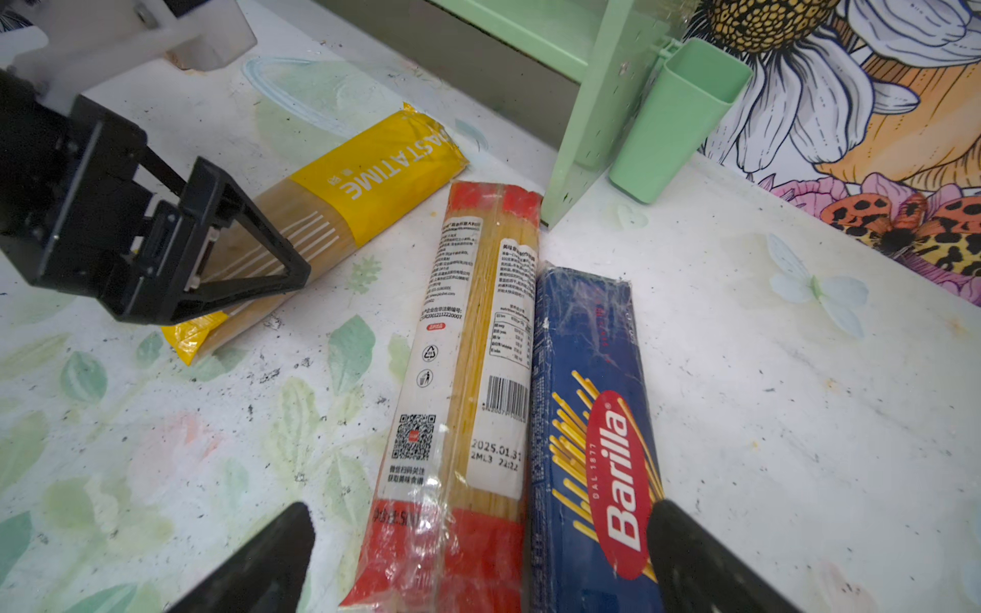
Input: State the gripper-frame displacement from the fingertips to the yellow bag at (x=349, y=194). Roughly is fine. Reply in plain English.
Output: Approximately 0.10 m left, 0.05 m up and 0.21 m forward.
